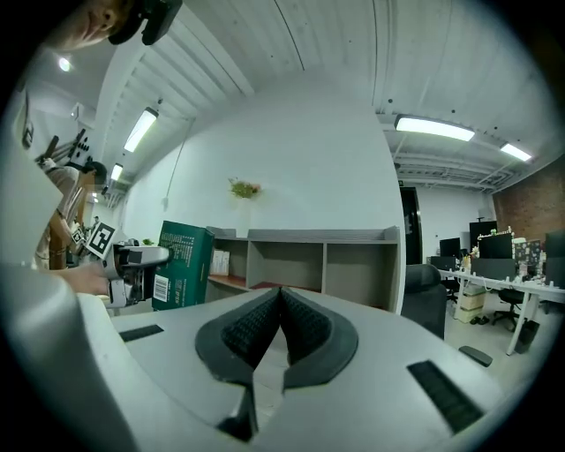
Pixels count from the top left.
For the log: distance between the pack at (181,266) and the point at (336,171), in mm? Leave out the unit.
678
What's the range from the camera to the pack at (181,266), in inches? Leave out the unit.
7.4
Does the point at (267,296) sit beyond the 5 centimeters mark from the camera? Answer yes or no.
yes
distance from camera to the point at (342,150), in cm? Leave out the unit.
60.0
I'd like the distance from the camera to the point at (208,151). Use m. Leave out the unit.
1.028
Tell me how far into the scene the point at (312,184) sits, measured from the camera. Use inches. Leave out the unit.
24.8
